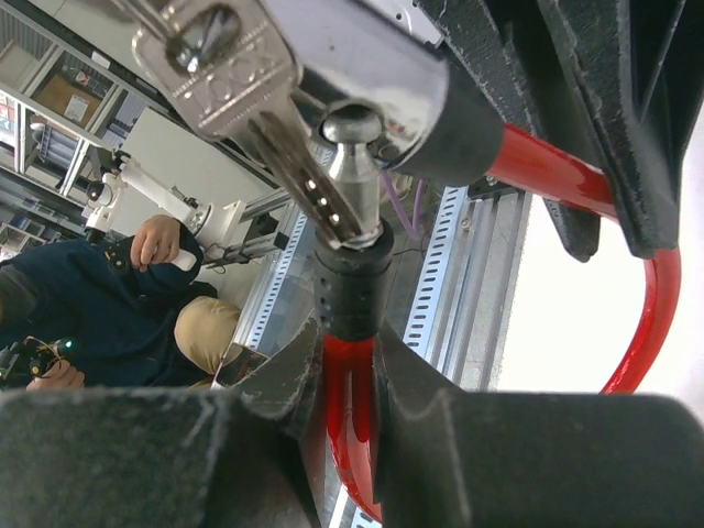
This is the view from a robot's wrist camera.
Pixel [425, 356] has a depth from the camera of 440 mm.
Pixel [576, 278] has a depth from the camera of 353 mm.
Pixel [375, 344] has a depth from the camera of 108 mm.
Pixel [358, 395] has a depth from the camera of 111 mm.
Pixel [608, 232] has a depth from the camera of 352 mm.
